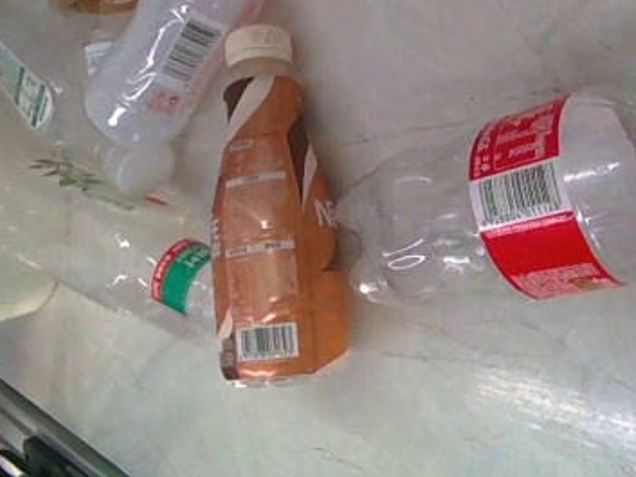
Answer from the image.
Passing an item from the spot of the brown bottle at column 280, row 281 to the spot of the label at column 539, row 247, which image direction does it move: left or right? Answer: Right
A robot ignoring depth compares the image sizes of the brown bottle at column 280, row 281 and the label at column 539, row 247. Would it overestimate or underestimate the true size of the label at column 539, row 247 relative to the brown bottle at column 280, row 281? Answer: Overestimate
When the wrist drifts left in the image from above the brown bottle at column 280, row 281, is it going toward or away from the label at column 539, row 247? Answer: Away from
